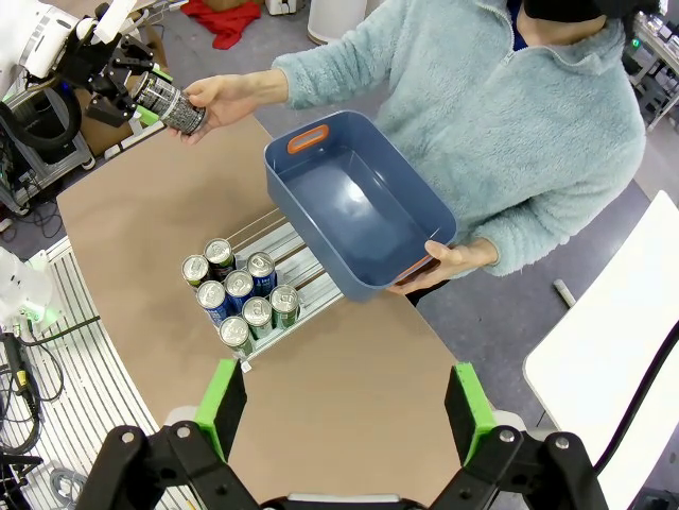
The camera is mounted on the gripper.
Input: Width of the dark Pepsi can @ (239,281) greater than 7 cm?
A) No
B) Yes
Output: A)
